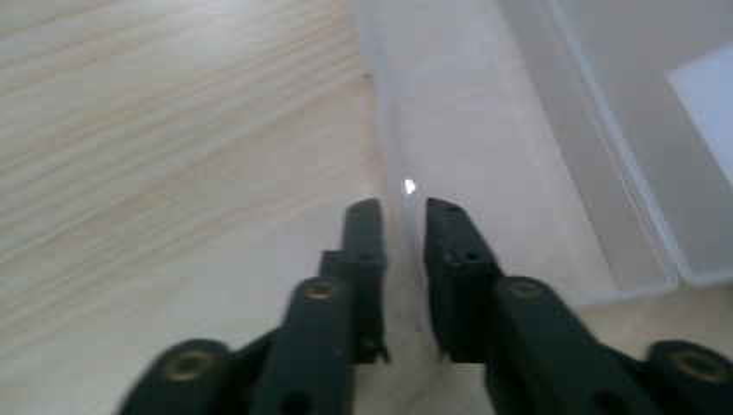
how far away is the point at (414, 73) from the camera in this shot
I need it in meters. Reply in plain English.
The estimated depth of the point at (414, 73) from the camera is 0.146 m.

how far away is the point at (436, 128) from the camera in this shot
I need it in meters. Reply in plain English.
The estimated depth of the point at (436, 128) from the camera is 0.137 m.

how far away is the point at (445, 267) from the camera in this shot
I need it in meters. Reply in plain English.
The estimated depth of the point at (445, 267) from the camera is 0.078 m.

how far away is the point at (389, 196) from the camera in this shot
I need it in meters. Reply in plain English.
The estimated depth of the point at (389, 196) from the camera is 0.114 m.

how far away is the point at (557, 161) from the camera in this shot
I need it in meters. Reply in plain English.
The estimated depth of the point at (557, 161) from the camera is 0.138 m.

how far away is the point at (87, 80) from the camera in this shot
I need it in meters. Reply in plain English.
The estimated depth of the point at (87, 80) from the camera is 0.128 m.

